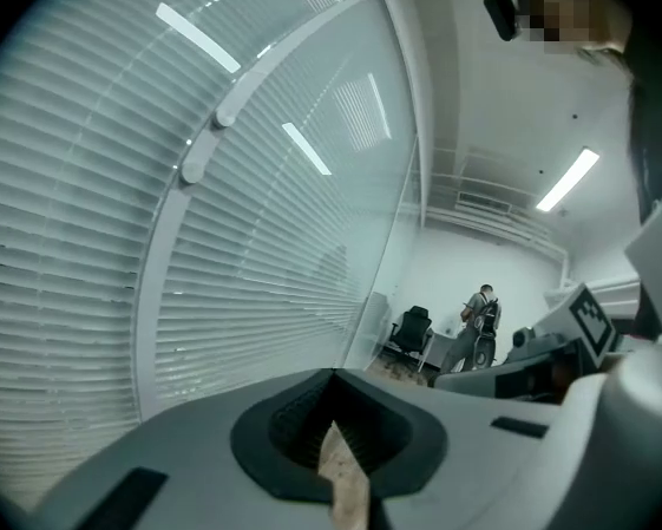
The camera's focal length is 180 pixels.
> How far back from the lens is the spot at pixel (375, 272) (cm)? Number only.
123.9
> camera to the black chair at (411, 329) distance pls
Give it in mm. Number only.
2985
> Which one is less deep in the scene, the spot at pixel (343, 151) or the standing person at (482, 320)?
spot at pixel (343, 151)
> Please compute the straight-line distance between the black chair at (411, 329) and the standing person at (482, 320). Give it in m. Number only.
1.291
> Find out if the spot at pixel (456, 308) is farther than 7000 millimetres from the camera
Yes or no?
no
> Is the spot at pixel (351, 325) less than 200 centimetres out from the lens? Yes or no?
yes
